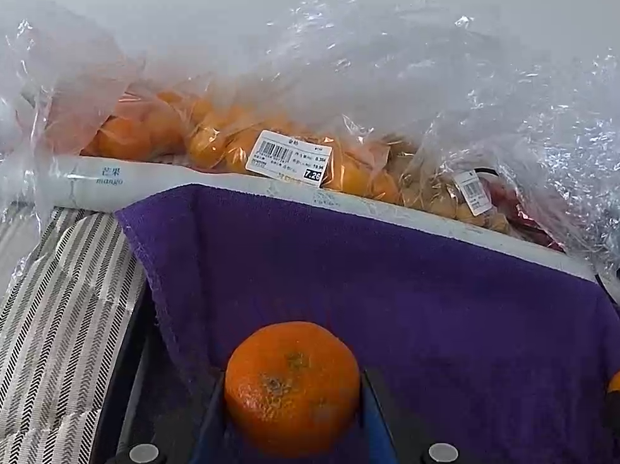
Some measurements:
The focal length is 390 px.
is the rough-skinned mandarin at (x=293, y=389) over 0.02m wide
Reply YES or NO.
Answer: YES
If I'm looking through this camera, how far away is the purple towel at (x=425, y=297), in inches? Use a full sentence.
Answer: The estimated depth of the purple towel at (x=425, y=297) from the camera is 9.0in.
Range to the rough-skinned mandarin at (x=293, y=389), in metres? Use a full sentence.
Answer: In camera coordinates, the rough-skinned mandarin at (x=293, y=389) has a depth of 0.099m.
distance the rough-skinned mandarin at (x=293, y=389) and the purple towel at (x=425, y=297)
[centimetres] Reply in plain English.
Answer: Straight-line distance, the rough-skinned mandarin at (x=293, y=389) to the purple towel at (x=425, y=297): 15.4cm.
